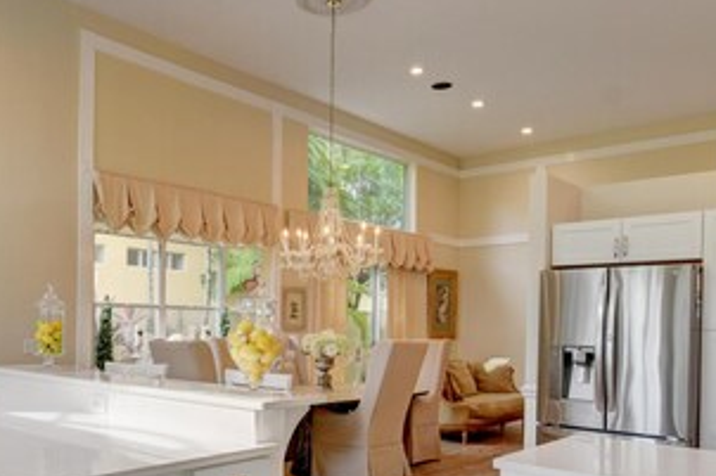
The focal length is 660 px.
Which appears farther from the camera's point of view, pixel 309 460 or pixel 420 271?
pixel 420 271

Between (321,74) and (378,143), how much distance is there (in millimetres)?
1776

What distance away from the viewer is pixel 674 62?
679cm

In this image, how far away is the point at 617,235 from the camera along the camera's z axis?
5.18 m

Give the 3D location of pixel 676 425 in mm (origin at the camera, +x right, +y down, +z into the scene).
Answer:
(2078, 1279, 4681)

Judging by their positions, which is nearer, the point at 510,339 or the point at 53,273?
the point at 53,273

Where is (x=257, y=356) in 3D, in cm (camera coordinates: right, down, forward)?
(-37, 44, 235)

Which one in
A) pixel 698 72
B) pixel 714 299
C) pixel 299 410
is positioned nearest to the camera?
pixel 299 410

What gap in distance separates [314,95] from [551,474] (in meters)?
6.06

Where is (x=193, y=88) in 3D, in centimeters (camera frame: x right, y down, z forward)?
(-158, -137, 628)

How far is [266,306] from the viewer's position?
22.3 ft

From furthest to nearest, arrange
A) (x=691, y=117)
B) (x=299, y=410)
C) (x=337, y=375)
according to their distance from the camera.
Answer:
(x=691, y=117) > (x=337, y=375) > (x=299, y=410)

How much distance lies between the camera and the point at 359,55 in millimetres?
6452

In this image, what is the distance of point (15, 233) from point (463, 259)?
6424mm

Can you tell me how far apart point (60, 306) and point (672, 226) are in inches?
161

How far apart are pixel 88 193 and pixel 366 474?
3.12 meters

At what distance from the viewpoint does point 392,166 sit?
9014 millimetres

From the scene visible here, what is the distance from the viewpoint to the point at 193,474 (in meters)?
1.87

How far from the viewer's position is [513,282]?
9.22 m

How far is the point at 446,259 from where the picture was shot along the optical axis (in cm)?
955

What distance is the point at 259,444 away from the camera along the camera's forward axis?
6.93ft

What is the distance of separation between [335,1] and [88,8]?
1969 mm

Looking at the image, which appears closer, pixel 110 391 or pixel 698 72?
pixel 110 391
